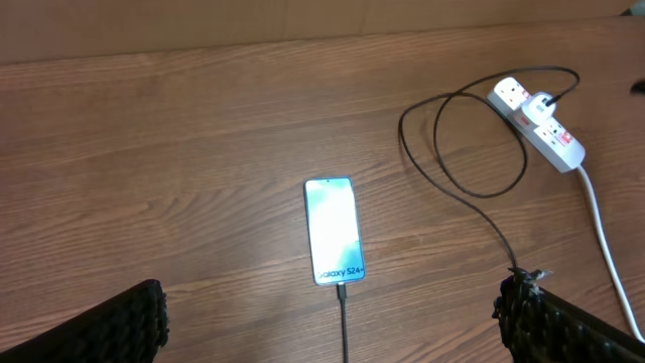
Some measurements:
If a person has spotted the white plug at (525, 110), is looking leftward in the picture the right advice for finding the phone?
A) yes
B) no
A) yes

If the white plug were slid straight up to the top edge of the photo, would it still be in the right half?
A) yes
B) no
A) yes

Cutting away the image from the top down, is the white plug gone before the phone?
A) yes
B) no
A) yes

